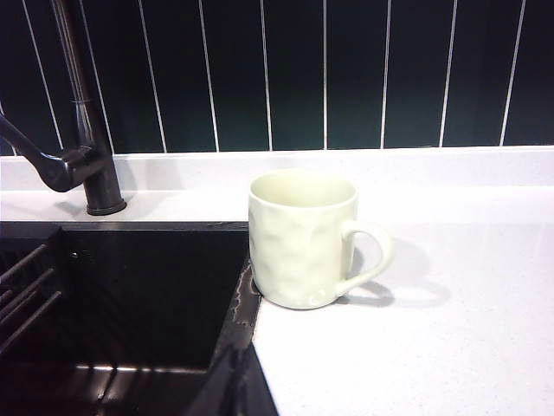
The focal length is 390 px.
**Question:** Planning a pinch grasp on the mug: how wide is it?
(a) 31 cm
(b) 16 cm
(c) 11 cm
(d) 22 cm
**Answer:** c

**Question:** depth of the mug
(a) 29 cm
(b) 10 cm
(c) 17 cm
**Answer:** a

